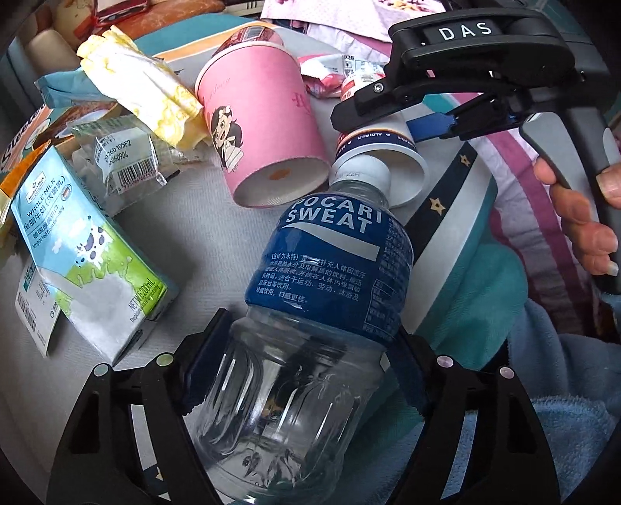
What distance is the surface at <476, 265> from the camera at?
15.9 cm
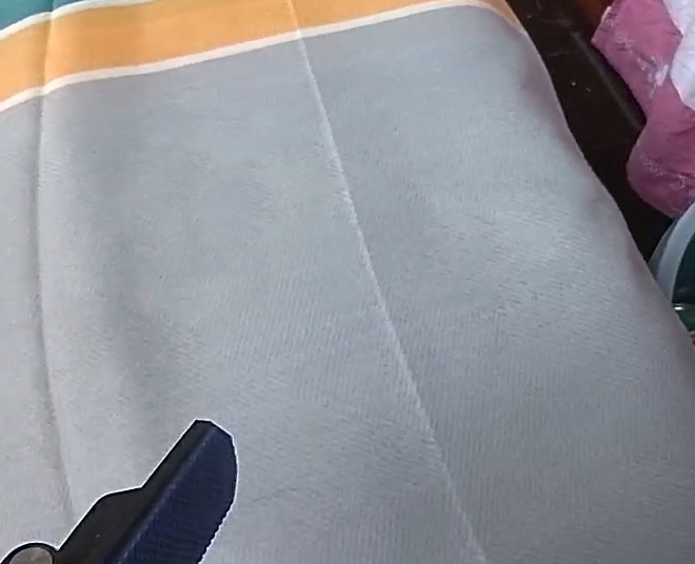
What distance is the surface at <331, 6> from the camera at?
27.7 cm
